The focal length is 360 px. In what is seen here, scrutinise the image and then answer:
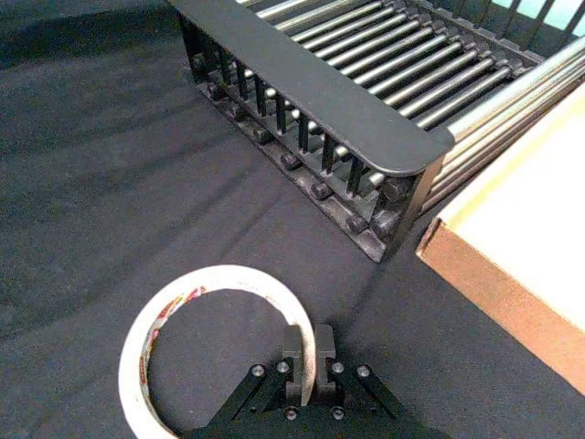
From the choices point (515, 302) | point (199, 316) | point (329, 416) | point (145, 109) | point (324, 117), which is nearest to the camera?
point (329, 416)

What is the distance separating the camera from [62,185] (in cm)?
24.7

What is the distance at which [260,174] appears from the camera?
0.251 metres

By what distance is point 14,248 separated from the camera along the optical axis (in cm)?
21.8

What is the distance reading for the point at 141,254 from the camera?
0.216 m

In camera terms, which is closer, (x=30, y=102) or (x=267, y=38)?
(x=267, y=38)

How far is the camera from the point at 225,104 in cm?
28.9

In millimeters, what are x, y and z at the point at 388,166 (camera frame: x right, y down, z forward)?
(35, -22, 134)

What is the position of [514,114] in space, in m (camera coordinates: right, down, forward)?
(0.122, -0.062, 0.199)

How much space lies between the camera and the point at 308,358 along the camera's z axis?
0.573 feet

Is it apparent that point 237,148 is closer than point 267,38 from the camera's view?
No

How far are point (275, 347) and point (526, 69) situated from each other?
0.977 ft

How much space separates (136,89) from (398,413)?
0.309 metres

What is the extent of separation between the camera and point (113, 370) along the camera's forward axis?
0.584 feet

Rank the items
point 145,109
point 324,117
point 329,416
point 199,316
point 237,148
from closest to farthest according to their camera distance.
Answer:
1. point 329,416
2. point 324,117
3. point 199,316
4. point 237,148
5. point 145,109

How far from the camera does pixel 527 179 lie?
0.795 feet

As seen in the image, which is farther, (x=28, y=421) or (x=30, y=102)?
(x=30, y=102)

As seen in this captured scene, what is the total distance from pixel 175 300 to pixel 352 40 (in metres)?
0.269

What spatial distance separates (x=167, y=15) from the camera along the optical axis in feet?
1.239

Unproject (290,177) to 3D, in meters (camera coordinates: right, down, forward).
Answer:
(-0.003, -0.032, 0.246)

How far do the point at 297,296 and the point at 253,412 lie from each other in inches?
2.90

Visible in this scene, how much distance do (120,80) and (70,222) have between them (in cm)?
15.1
